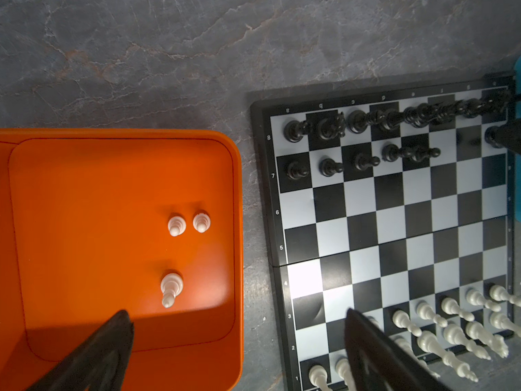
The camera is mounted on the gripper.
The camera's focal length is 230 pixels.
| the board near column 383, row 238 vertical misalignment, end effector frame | 5.5 centimeters down |
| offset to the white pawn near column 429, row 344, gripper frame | 19.8 centimeters to the right, 15.1 centimeters down and 8.0 centimeters forward |
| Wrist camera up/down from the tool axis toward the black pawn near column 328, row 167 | up |
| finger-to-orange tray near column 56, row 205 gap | 18.6 centimeters |
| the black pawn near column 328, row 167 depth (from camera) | 20.0 centimeters |
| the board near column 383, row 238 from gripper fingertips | 19.7 centimeters |
